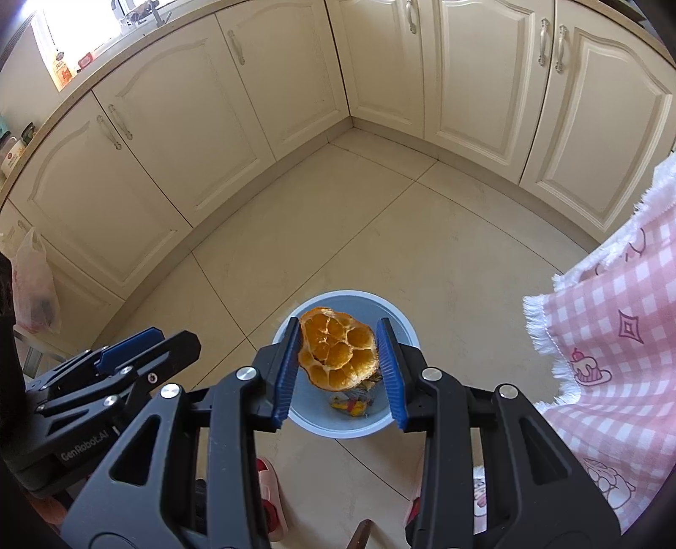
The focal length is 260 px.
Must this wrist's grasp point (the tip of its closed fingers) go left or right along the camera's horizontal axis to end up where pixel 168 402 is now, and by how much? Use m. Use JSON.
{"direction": "left", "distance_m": 0.052}

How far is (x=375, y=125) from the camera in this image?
1075mm

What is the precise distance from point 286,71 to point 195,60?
35.5 centimetres

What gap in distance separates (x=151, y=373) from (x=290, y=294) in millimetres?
676

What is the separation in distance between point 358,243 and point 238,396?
29.83 inches

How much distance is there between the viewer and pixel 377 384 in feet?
1.801

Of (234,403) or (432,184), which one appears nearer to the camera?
(234,403)

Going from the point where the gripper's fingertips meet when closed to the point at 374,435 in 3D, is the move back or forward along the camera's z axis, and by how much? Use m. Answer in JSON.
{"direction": "forward", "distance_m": 0.381}

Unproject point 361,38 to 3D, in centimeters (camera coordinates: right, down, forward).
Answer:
(8.1, -82.3, 70.5)

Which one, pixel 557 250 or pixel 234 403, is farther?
pixel 557 250

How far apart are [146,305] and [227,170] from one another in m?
0.647

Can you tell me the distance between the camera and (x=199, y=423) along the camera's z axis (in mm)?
61

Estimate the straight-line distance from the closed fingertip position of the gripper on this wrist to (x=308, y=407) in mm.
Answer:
392

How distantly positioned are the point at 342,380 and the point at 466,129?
906 millimetres

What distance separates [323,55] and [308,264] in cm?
84.1

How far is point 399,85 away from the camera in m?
0.788

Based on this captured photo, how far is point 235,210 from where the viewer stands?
1002 millimetres

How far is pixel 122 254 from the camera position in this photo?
0.696 m

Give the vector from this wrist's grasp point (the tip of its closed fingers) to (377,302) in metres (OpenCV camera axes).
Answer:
(0.060, 0.031, 0.289)

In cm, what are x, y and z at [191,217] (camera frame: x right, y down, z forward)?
(-55.5, -16.1, 85.4)

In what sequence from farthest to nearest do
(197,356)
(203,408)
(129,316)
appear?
(129,316)
(197,356)
(203,408)

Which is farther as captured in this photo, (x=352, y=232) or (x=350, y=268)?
(x=352, y=232)

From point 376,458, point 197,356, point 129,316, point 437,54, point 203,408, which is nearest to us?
point 203,408

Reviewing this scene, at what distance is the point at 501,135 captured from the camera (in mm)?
638

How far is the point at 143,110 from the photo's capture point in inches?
19.88

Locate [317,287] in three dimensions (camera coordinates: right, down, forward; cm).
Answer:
(-6.6, 8.0, 75.5)

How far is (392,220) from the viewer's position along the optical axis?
835 mm
